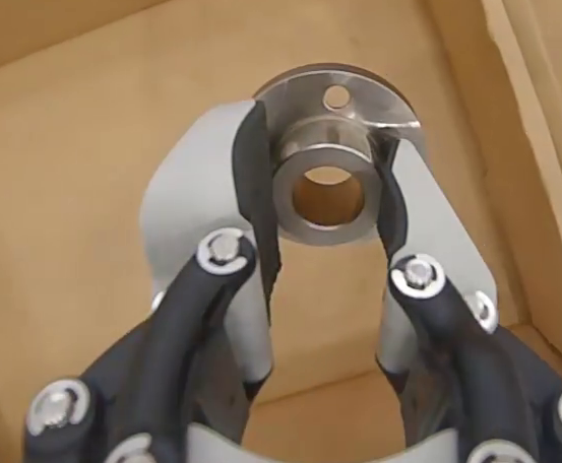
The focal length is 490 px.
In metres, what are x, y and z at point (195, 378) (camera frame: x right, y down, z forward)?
(-0.013, 0.022, 0.079)

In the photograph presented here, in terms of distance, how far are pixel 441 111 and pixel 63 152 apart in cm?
18.7

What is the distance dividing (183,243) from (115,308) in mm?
178

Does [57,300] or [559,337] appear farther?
[57,300]

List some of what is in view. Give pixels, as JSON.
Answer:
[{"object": "bushing", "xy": [320, 180]}]

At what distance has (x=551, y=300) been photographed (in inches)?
7.43

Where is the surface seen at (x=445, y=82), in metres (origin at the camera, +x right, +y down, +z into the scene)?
(0.076, -0.068, 0.212)

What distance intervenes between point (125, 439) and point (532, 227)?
0.545 feet

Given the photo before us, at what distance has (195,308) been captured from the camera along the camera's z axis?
0.082 meters

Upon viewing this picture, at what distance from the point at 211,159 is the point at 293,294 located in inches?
5.98

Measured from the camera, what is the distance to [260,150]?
0.115m

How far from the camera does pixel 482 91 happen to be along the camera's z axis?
0.597 feet

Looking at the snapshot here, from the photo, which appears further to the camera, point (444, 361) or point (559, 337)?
point (559, 337)

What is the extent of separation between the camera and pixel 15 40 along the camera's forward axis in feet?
0.745

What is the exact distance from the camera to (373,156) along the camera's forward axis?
0.120m

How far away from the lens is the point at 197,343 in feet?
0.262

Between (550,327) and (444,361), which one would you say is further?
(550,327)

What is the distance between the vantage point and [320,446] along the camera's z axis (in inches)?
8.37
